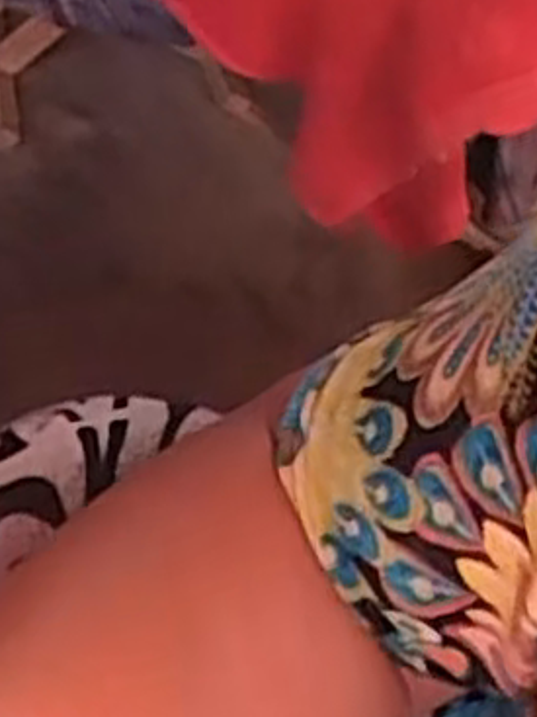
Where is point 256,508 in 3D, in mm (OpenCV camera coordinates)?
(-3, 40, 362)

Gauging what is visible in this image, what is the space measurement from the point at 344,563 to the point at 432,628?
27 millimetres

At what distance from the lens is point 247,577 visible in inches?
13.91

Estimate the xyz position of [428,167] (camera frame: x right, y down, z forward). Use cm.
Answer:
(10.1, -12.0, 81.9)

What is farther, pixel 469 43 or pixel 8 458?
pixel 469 43

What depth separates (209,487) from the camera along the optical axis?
361mm

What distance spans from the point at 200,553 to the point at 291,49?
536 mm

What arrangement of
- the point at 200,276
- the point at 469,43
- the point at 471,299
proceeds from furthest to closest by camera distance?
the point at 200,276 → the point at 469,43 → the point at 471,299

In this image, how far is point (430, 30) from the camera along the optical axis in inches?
30.49

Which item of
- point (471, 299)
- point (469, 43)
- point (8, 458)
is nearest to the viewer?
point (471, 299)

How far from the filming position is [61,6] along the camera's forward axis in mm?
981

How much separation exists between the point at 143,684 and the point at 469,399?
0.341 ft

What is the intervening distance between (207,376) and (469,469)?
2.842 ft

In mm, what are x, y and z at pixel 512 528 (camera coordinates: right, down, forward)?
(54, 37, 294)

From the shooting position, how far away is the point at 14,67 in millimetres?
1250

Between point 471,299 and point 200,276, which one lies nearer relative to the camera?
point 471,299

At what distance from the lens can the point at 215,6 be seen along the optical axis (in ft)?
2.686

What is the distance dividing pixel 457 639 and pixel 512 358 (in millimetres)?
87

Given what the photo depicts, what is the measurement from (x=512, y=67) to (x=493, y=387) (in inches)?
22.96

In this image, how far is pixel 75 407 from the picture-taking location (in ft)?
1.537

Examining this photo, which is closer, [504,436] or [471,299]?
[504,436]

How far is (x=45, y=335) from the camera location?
1103mm

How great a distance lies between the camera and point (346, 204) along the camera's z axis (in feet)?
2.958
